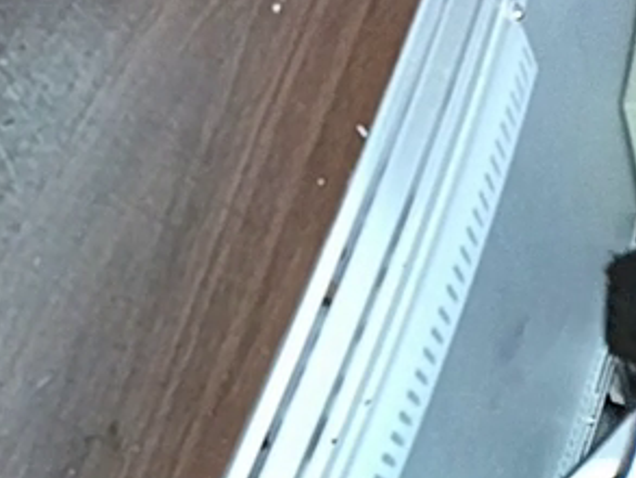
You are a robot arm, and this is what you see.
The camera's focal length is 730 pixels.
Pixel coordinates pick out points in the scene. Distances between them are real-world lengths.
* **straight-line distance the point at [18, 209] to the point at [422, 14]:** 21 cm
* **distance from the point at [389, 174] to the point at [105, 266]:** 15 cm
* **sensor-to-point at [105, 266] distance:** 19 cm
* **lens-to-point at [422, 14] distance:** 32 cm
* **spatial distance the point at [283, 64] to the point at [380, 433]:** 18 cm
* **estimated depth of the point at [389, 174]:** 31 cm
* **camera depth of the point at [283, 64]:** 24 cm
